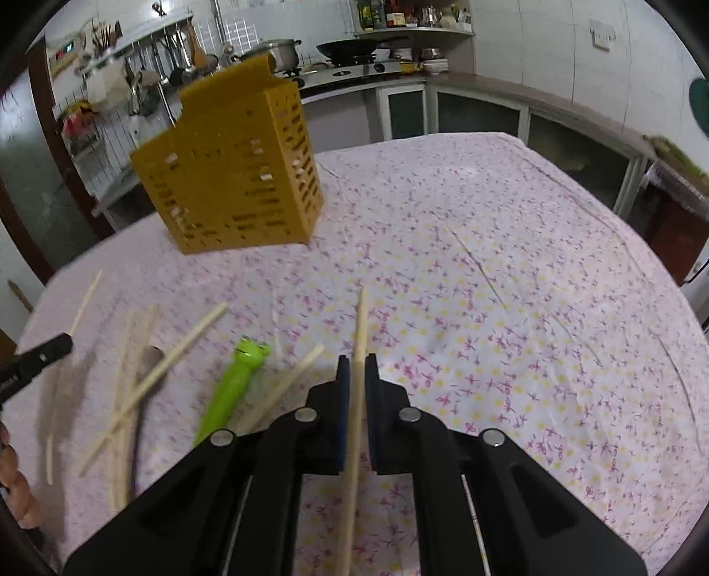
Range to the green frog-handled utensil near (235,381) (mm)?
141
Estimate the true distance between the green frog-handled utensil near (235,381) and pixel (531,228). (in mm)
255
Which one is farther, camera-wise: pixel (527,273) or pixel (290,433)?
pixel (527,273)
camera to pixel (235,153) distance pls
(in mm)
168
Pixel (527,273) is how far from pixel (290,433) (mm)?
182
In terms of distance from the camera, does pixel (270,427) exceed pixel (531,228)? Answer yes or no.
No.
